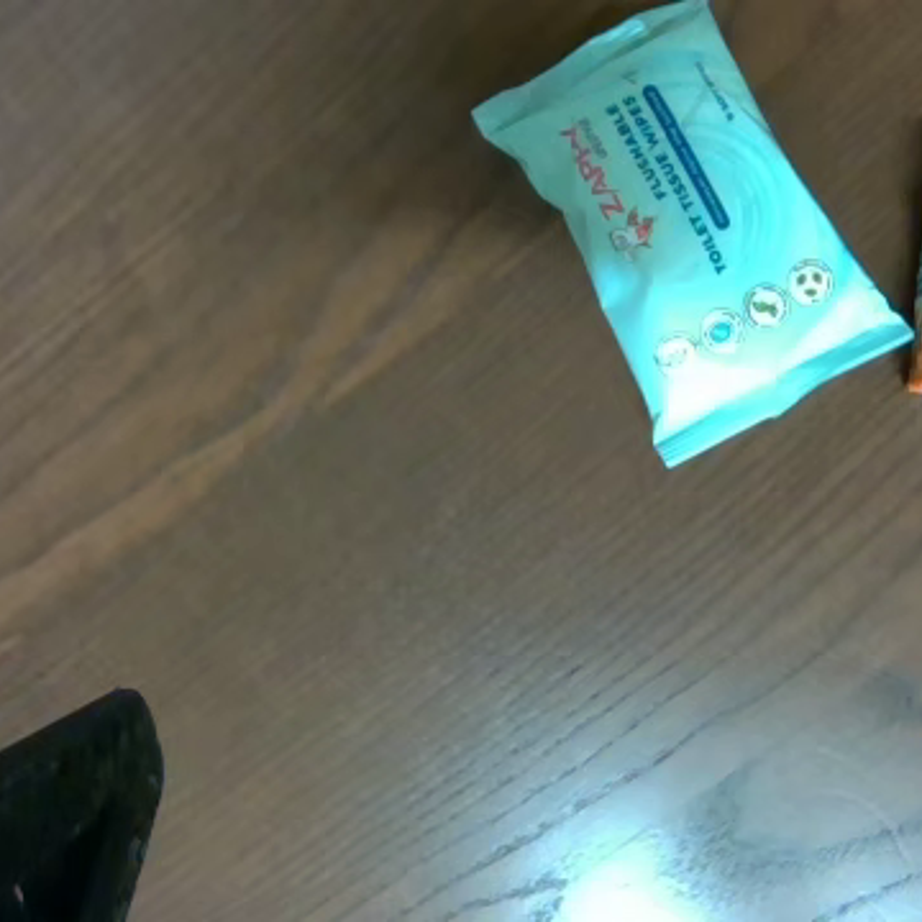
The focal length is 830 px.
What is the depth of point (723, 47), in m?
0.260
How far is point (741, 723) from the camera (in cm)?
27.4
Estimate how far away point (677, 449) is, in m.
0.262
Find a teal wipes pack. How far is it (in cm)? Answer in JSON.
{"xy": [744, 306], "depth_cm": 25.1}
